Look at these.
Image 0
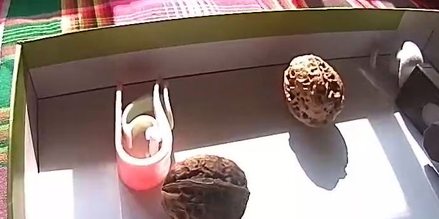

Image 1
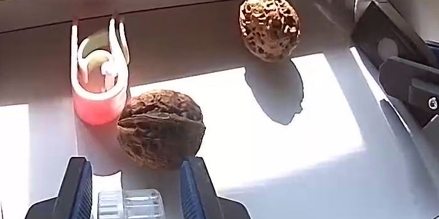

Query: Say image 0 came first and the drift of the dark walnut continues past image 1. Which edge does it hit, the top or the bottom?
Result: the top
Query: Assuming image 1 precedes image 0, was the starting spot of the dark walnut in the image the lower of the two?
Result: no
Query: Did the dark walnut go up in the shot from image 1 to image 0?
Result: no
